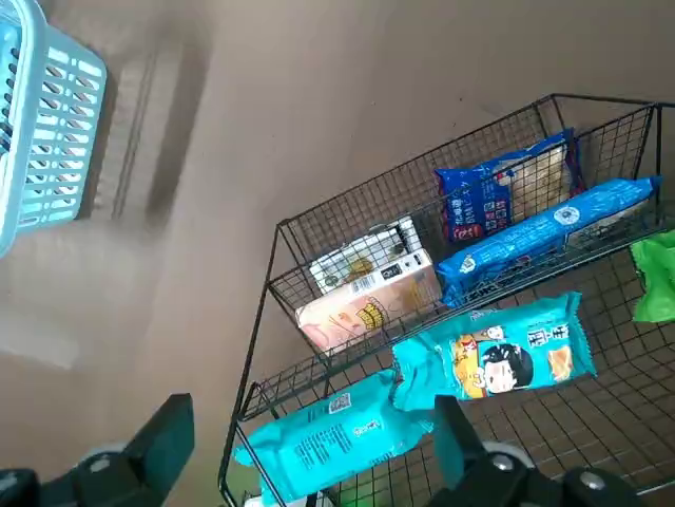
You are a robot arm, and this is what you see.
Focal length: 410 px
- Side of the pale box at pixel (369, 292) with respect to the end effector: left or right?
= right
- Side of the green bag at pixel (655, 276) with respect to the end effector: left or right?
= right
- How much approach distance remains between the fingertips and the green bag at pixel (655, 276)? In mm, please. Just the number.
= 86
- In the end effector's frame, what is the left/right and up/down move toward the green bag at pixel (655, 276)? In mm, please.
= right: 193; up: 33
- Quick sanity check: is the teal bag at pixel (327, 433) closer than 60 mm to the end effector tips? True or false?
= false
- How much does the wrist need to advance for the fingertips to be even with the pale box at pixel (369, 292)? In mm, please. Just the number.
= 269
